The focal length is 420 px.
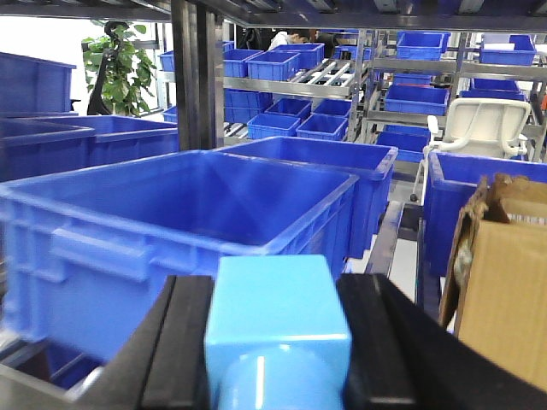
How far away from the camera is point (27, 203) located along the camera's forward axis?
0.375 m

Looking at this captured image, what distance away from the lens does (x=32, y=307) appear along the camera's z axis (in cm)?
41.0

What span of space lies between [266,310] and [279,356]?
0.039 feet

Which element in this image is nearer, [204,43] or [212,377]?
[212,377]

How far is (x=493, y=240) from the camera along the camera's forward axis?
327mm

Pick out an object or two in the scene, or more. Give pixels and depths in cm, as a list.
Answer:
- cardboard box (504, 272): 34.8 cm
- light blue block (279, 321): 8.8 cm

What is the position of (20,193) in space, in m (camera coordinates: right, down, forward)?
(-0.236, 0.001, 0.392)

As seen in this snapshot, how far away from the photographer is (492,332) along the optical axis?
372 mm

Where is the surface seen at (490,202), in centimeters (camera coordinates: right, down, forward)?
(25.5, 1.3, 49.9)

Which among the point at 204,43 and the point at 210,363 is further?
the point at 204,43

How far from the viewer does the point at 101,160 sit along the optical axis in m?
1.000

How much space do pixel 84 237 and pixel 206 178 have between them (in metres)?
0.422

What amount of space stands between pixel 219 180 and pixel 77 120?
596mm

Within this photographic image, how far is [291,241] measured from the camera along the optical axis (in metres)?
0.391

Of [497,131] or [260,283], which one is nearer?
[260,283]

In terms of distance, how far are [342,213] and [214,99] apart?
429 millimetres

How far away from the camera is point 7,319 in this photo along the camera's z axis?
0.420m

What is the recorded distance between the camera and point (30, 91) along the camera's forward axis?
1062 mm
